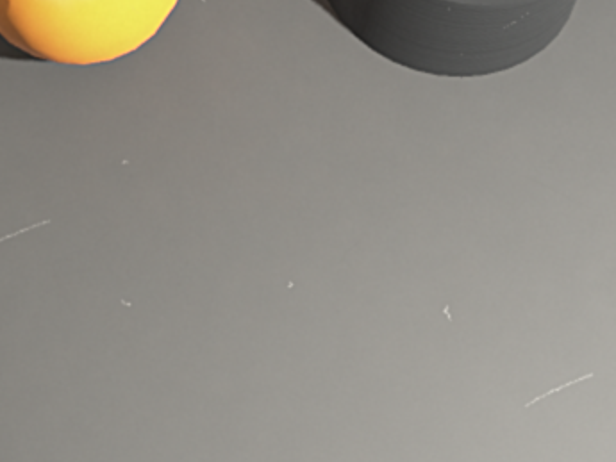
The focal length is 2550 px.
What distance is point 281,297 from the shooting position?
2.842 feet

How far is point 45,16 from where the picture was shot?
84.9cm

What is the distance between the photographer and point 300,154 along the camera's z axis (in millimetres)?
892

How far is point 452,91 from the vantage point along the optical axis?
0.911 metres
